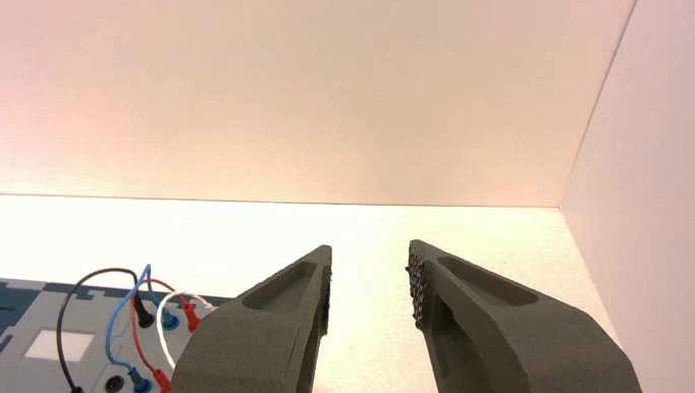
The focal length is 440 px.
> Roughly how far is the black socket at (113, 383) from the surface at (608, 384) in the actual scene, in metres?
0.37
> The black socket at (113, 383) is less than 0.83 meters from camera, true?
Yes
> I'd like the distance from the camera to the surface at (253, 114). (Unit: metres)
0.53
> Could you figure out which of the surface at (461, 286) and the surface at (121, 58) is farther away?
surface at (121, 58)
